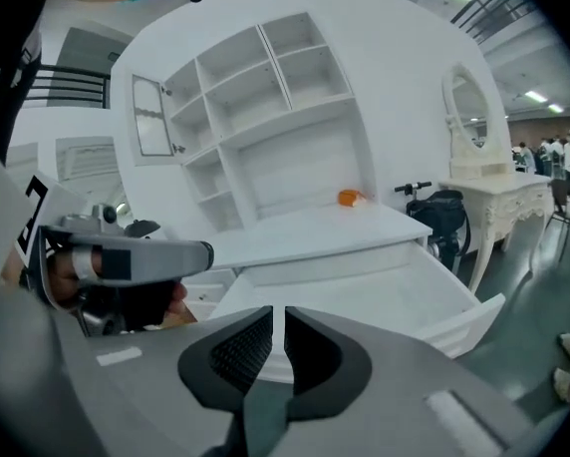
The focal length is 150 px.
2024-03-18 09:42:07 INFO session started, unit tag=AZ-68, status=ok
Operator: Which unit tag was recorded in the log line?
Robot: AZ-68
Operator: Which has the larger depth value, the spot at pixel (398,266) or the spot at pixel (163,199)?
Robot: For the spot at pixel (398,266) versus the spot at pixel (163,199), the deeper object is the spot at pixel (163,199).
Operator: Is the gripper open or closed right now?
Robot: It is slightly open, with a narrow gap between the fingertips.
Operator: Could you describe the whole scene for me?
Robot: A gripper with dark fingertips points toward a white desk with an open, empty-looking drawer and white shelves above it, and a small orange object sits on the desktop. To the left, a hand holds another grey device, while to the right there is an ornate white vanity with an oval mirror and a dark bag beside it. People are visible in the background of the large indoor space.
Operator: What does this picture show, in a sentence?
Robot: It shows a wide-angle view from a gripper facing a white desk with shelves and a pulled-out drawer in a large indoor space.
